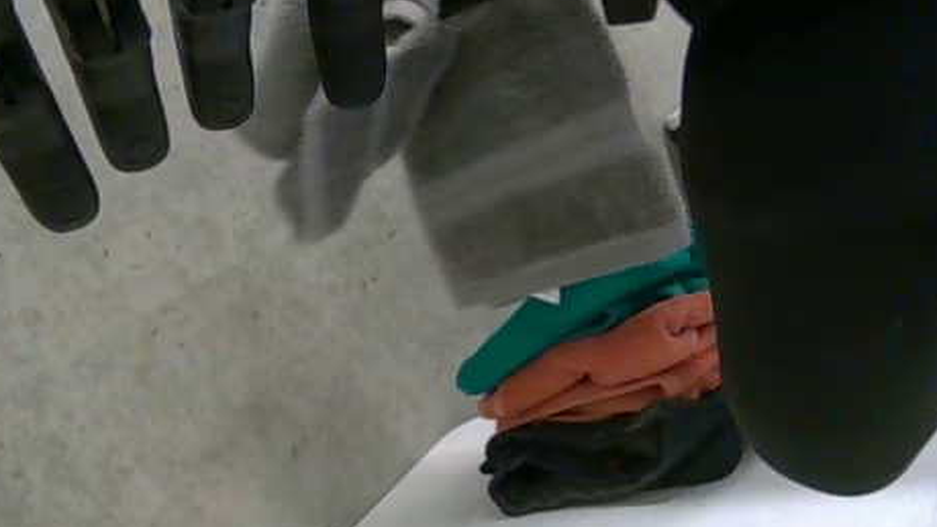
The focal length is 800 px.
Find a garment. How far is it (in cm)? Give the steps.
Position in the image: (541, 466)
Edges: (606, 420), (619, 496)
Span in pixels = √((619 − 606)² + (496 − 420)²) = 77 px
Real span ≈ 5.9 cm
Distance from the camera = focal length × real span ÷ span in pixels = 800 × 5.9 ÷ 77 = 61.3 cm
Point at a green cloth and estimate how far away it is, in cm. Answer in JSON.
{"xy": [593, 305], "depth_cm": 61.0}
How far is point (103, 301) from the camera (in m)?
0.724
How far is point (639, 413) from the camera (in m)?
0.569
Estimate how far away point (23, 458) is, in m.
0.647
